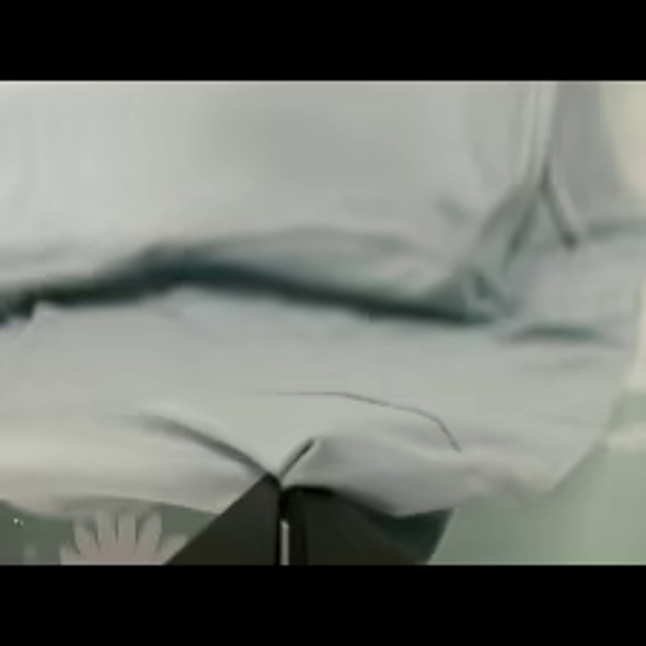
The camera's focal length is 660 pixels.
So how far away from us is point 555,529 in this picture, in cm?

28.6 cm.

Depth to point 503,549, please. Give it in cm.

29.4 cm.

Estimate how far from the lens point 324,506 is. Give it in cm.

16.2 cm.

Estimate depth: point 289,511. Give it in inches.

7.0 in.

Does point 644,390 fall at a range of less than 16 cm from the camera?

No.

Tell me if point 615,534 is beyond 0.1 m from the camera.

Yes.

